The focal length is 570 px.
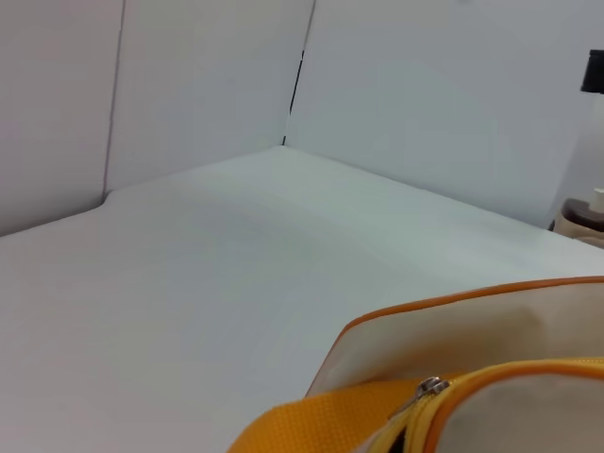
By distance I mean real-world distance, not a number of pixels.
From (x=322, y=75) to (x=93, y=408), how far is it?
0.685 m

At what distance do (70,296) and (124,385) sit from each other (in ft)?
0.319

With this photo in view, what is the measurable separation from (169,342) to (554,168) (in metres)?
0.616

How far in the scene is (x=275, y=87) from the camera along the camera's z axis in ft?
2.746

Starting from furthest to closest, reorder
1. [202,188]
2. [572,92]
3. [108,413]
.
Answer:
[572,92] → [202,188] → [108,413]

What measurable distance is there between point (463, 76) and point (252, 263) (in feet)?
1.558

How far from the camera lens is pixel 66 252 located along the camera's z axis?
436 millimetres

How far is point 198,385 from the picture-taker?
1.067 ft

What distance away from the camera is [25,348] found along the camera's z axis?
0.323m

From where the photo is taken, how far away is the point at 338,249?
0.559 metres

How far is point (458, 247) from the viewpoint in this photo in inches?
25.08

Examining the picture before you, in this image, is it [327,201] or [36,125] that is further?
[327,201]

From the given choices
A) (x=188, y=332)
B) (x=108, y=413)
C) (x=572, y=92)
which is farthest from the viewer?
(x=572, y=92)

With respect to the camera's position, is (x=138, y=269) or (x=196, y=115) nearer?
(x=138, y=269)

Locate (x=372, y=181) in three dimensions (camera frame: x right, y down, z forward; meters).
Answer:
(0.110, -0.068, 0.823)

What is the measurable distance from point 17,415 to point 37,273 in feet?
0.469

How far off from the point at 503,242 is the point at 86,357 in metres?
0.520

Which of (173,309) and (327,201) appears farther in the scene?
(327,201)

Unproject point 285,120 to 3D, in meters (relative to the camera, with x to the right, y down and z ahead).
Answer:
(-0.016, -0.172, 0.908)

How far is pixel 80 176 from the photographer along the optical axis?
0.521m

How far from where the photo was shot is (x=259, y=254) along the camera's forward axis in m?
0.507

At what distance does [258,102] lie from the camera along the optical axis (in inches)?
31.56

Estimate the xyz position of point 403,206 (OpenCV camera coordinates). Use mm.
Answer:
(140, -30, 746)
